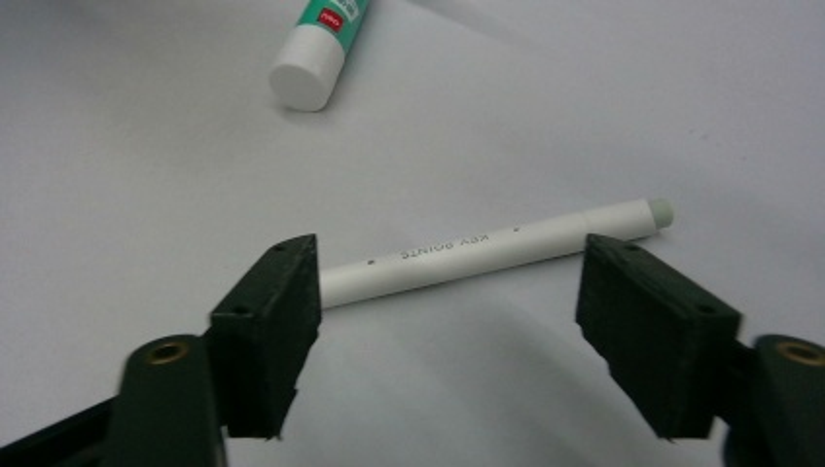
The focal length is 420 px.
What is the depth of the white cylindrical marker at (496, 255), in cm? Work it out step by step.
Physical size: about 1.1 cm
Edges: (492, 235), (499, 269)
Size in pixels = sqrt((499 - 492)^2 + (269 - 235)^2) = 35 px
Depth = focal length * physical size / size in pixels = 420 * 1.1 / 35 = 13.2 cm
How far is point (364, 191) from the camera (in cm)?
16.3
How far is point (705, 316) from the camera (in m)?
0.063
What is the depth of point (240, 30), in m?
0.224
